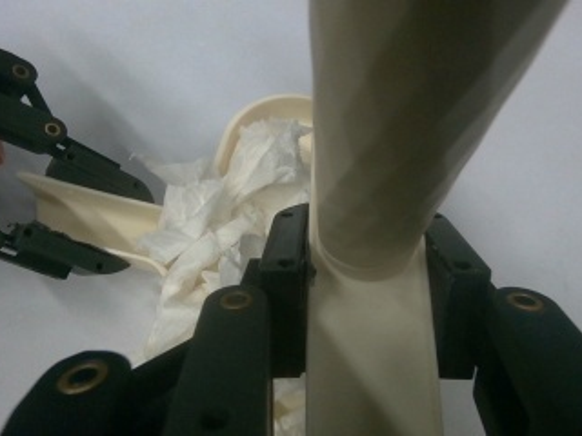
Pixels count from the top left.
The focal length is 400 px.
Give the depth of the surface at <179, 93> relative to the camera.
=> 230 millimetres
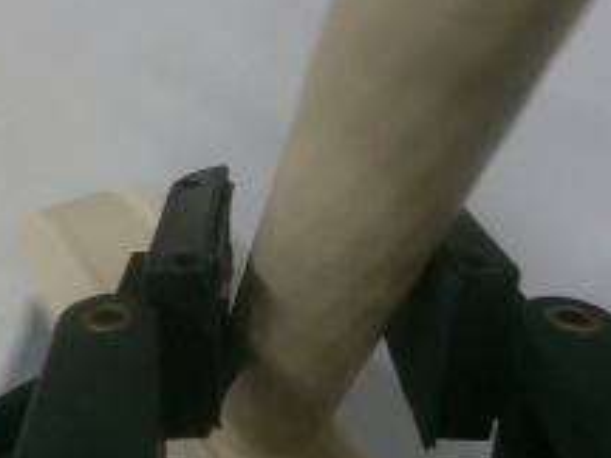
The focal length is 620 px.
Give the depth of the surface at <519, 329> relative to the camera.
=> 75 millimetres
